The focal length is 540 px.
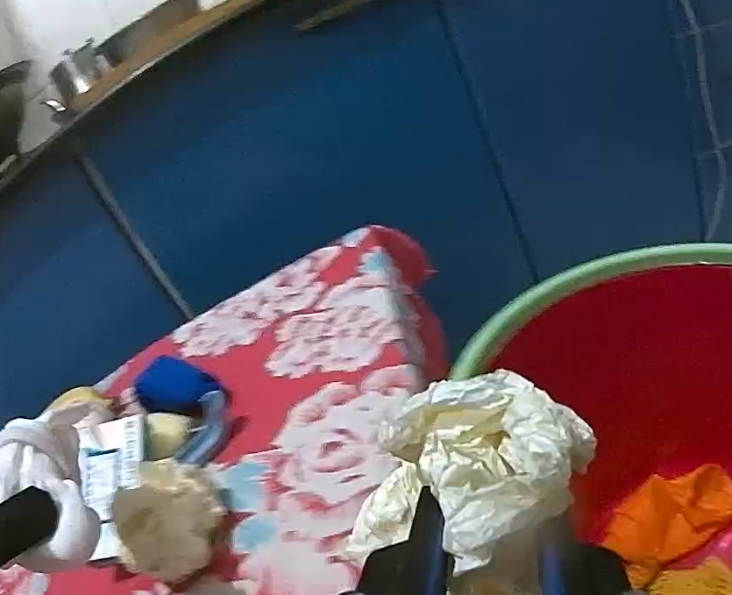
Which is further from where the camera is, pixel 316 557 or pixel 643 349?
pixel 643 349

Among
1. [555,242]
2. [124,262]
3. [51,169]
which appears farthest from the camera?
[555,242]

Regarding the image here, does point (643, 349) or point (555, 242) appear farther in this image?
point (555, 242)

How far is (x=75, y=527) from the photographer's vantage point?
0.546ft

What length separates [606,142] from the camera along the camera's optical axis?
2.492ft

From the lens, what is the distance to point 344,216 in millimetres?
703

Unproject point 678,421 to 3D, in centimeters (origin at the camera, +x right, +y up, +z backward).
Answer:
(24.0, -9.4, -36.0)

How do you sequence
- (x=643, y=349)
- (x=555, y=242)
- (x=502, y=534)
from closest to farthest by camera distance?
(x=502, y=534)
(x=643, y=349)
(x=555, y=242)

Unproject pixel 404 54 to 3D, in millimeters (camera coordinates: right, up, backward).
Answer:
(35, 307, -634)

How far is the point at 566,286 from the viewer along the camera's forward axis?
32.2cm

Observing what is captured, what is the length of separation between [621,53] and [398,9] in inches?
13.99

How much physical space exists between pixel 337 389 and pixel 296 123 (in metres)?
0.422

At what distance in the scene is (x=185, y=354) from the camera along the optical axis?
1.541 ft

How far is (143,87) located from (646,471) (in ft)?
2.169

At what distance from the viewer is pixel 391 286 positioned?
1.295 ft

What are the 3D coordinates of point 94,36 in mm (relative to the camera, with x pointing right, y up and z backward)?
(-586, 540, -917)

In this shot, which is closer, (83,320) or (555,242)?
(83,320)

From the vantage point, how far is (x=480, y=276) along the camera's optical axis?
796 millimetres

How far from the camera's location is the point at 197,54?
569mm

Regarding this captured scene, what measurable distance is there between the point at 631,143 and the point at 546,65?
21.0 cm

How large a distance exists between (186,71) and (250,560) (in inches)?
21.10

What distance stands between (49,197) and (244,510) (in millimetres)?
509

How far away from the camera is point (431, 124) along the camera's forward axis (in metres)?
0.682
